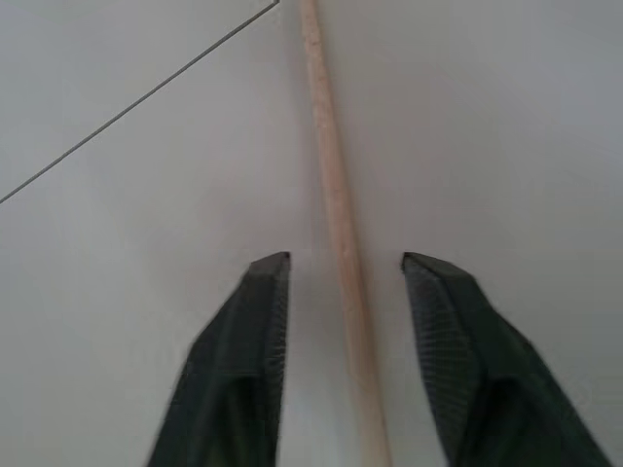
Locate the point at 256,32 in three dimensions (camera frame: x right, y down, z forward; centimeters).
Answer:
(-1.6, -6.2, 11.5)

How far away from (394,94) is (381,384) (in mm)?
75

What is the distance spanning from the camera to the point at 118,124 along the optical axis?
0.412 feet

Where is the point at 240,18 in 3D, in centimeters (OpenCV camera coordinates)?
(-2.1, -6.8, 11.7)

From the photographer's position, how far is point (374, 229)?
0.101 metres

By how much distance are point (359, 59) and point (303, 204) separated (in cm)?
4.4

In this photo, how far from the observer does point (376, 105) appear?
0.345 feet

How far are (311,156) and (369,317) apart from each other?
0.046 meters

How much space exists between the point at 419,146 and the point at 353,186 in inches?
0.78

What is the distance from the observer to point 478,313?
0.232 feet

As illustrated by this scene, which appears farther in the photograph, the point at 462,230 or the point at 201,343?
the point at 462,230

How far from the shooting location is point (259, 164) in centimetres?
11.0

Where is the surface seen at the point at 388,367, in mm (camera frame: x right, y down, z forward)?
(19, 32, 93)

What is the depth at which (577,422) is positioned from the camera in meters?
0.060

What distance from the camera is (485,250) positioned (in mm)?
91

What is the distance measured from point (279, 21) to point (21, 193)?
0.106 m

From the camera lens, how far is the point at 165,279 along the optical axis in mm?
114

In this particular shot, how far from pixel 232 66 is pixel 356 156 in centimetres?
4.9

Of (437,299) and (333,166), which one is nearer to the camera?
(437,299)

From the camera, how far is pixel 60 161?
5.13 inches

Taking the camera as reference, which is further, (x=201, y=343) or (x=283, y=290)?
(x=283, y=290)
